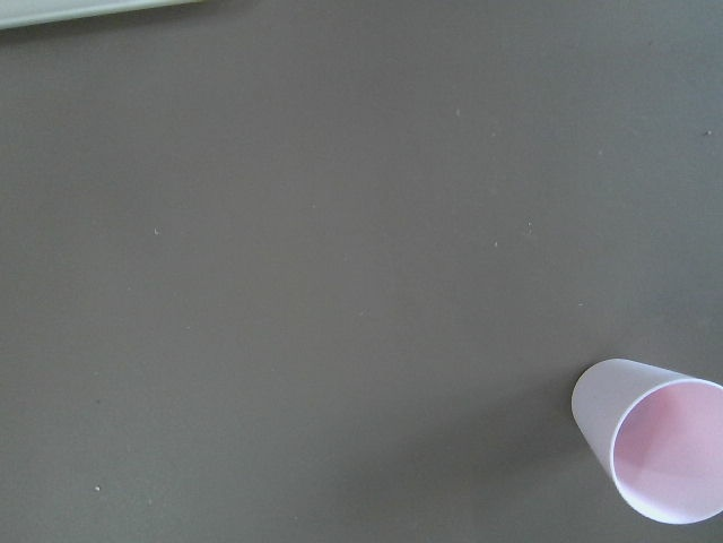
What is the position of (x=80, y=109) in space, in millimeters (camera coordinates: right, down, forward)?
(-181, -106, 337)

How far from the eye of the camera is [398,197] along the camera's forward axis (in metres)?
0.339

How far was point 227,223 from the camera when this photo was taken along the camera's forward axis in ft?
1.123

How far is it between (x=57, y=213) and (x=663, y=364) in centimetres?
41.1

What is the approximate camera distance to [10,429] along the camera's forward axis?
357 millimetres

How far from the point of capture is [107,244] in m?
0.345

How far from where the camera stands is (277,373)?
35.1 centimetres

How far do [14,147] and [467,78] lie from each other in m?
0.295

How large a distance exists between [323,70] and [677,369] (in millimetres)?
302

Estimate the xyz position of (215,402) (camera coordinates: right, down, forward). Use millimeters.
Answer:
(-99, 86, 353)

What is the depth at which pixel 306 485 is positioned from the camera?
14.06 inches

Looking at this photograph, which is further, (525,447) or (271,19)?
(525,447)

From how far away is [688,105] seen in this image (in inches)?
13.04

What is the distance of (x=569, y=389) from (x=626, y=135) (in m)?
0.168

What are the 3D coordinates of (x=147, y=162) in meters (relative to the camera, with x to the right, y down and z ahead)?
(-0.139, -0.073, 0.340)

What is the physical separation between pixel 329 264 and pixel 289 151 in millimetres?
77

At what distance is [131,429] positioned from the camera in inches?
14.02

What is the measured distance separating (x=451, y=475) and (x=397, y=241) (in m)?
0.162

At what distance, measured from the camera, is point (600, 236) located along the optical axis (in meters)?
0.339
